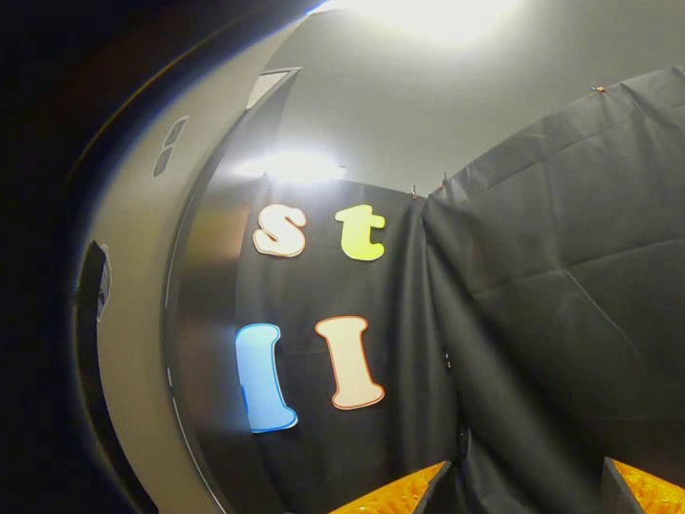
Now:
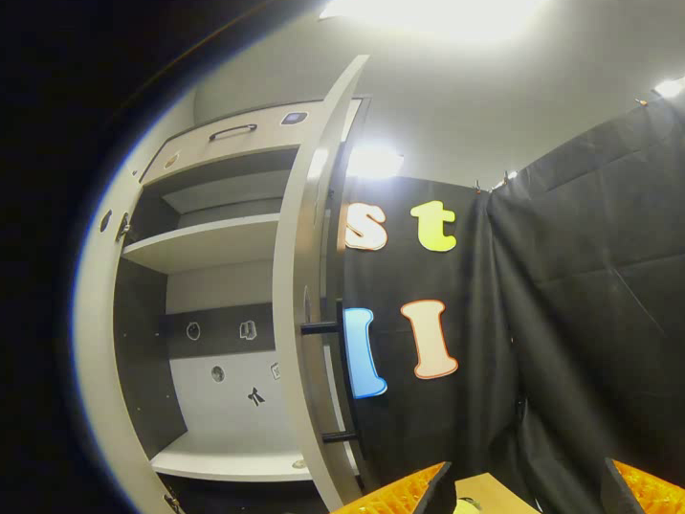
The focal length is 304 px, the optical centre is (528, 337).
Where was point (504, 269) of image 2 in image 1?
[437, 279]
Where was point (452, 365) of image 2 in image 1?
[377, 393]
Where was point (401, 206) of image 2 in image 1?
[325, 210]
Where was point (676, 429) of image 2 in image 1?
[655, 457]
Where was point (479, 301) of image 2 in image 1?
[410, 318]
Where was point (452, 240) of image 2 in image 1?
[379, 248]
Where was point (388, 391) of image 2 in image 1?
[300, 423]
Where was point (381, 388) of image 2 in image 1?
[290, 420]
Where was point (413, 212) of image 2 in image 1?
[338, 216]
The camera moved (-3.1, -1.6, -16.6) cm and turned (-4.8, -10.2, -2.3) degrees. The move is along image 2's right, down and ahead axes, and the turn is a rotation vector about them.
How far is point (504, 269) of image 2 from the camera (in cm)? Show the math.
Match in image 1: (437, 279)
Lens distortion: too large to triangulate
Depth ≈ 125.7 cm
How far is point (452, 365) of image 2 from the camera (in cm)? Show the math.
Match in image 1: (377, 393)
Lens distortion: too large to triangulate
Depth ≈ 111.6 cm
